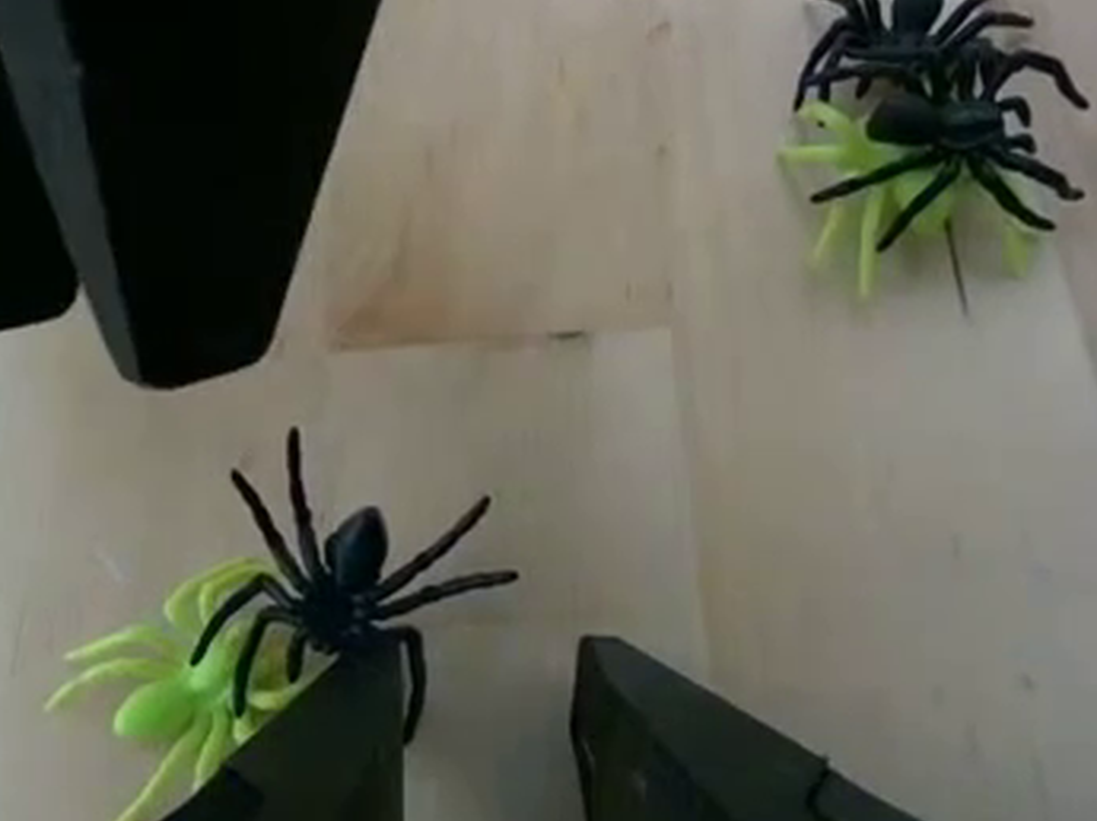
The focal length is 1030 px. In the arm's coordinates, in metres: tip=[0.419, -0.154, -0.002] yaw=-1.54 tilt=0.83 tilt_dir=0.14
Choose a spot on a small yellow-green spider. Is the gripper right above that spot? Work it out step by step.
Small yellow-green spider: at (176, 717)
Spot straight below the gripper: (496, 688)
Gap right in the picture: about -0.035 m
Gap up in the picture: about -0.002 m
Picture right, in the arm's axes = (cos(yaw), sin(yaw)) = (cos(-1.54), sin(-1.54)) = (0.031, -1.000)
Picture up, in the arm's axes = (-sin(yaw), cos(yaw)) = (1.000, 0.031)
Move = gap right * picture right + gap up * picture up = -0.035 * (0.031, -1.000) + (-0.002) * (1.000, 0.031) = (-0.003, 0.035) m
Goal = tip + move = (0.419, -0.154) + (-0.003, 0.035) = (0.416, -0.119) m
Distance to move = sqrt((-0.003)^2 + 0.035^2) = 0.035 m
Lined up (within 0.02 m)? 0.035 >= 0.02, so no
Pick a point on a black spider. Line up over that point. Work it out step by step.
Black spider: at (910, 46)
Spot straight below the gripper: (496, 688)
Gap right in the picture: about 0.057 m
Gap up in the picture: about 0.078 m
Picture right, in the arm's axes = (cos(yaw), sin(yaw)) = (cos(-1.54), sin(-1.54)) = (0.031, -1.000)
Picture up, in the arm's axes = (-sin(yaw), cos(yaw)) = (1.000, 0.031)
Move = gap right * picture right + gap up * picture up = 0.057 * (0.031, -1.000) + 0.078 * (1.000, 0.031) = (0.080, -0.055) m
Goal = tip + move = (0.419, -0.154) + (0.080, -0.055) = (0.499, -0.209) m
Distance to move = sqrt(0.080^2 + (-0.055)^2) = 0.097 m
Lined up before the move (within 0.02 m)? 0.097 >= 0.02, so no
